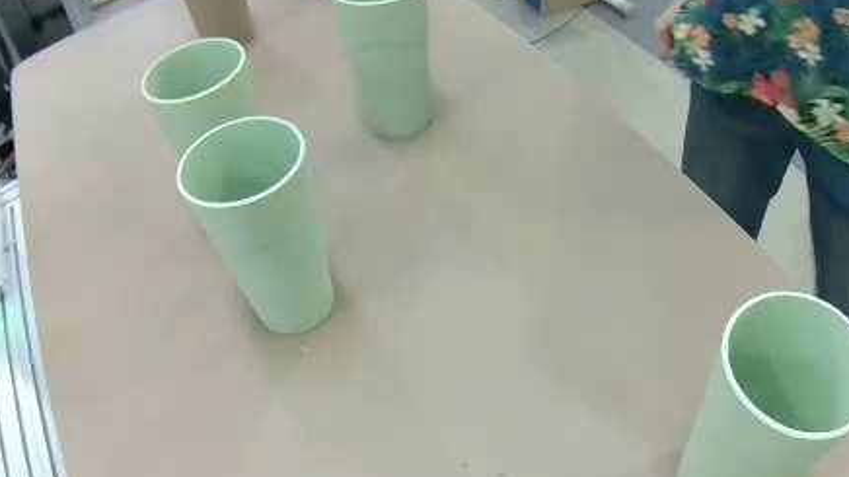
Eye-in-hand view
Input: Suppose the mint cup seen at column 789, row 390 leans over sideways onto the green cup seen at column 265, row 205. Which side of the mint cup seen at column 789, row 390 should be propped, right or left, camera's view?
[A] left
[B] right
Output: [A]
Input: Sweeping across the image from its right edge, which of the green cup seen at column 265, row 205 or the mint cup seen at column 789, row 390 would the gripper draw level with first?
[A] the green cup
[B] the mint cup
Output: [B]
